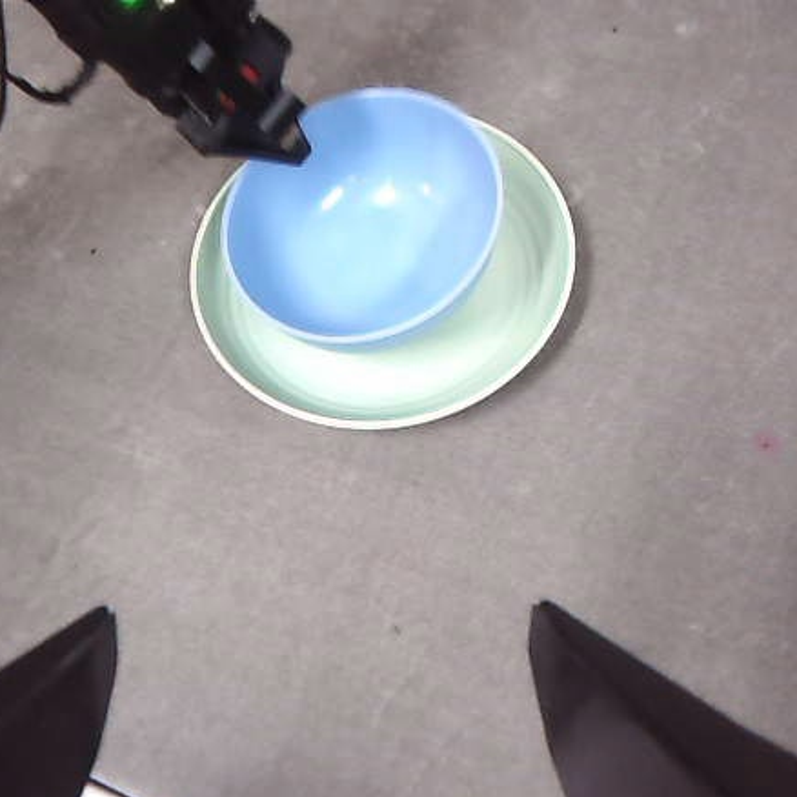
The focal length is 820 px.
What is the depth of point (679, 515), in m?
0.380
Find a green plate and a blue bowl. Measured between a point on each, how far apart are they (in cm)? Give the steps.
Green plate: pixel (508, 328), depth ≈ 42.5 cm
Blue bowl: pixel (363, 208), depth ≈ 46.4 cm
Difference across the image ≈ 10.4 cm
Depth difference = 46.4 − 42.5 = 3.9 cm
Distance = √(difference across the image² + depth difference²) = √(10.4² + 3.9²) = 11.1 cm
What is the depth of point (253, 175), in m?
0.429
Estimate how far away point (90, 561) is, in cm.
41.0
